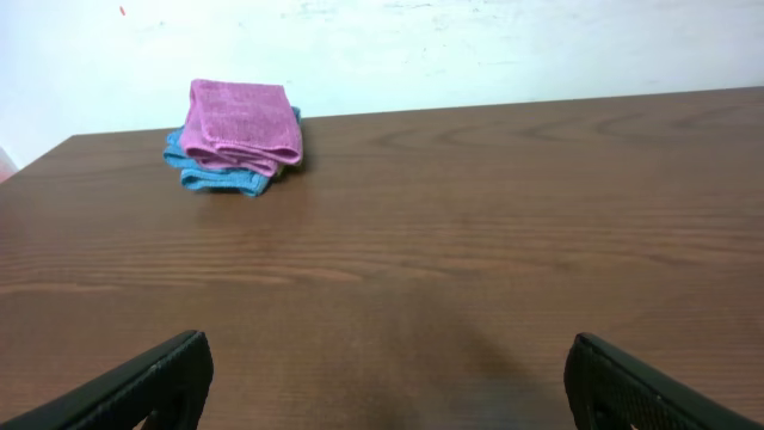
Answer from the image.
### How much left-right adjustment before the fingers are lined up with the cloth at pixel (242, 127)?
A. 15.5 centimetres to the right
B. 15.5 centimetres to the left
B. 15.5 centimetres to the left

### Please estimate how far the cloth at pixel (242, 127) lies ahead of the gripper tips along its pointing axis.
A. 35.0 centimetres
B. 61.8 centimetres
A. 35.0 centimetres

